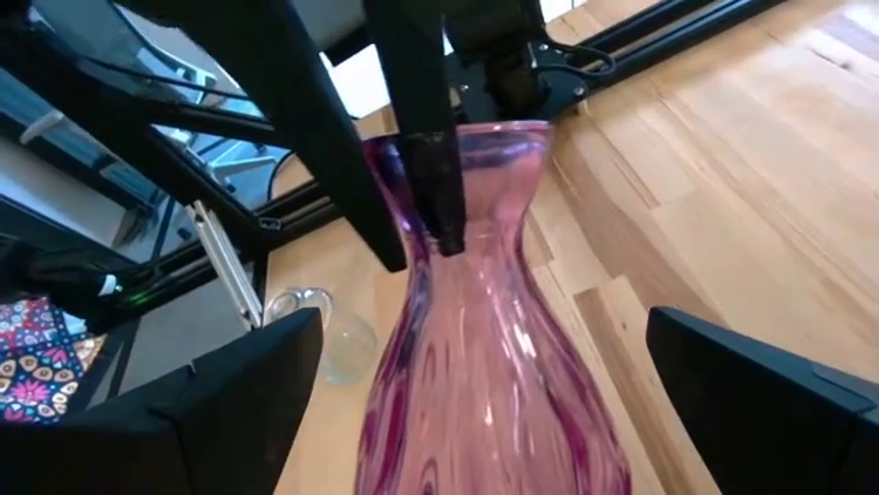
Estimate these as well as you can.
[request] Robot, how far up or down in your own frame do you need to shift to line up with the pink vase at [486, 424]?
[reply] Approximately 0.004 metres down.
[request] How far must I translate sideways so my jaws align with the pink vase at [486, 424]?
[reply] Just about 0.003 metres left.
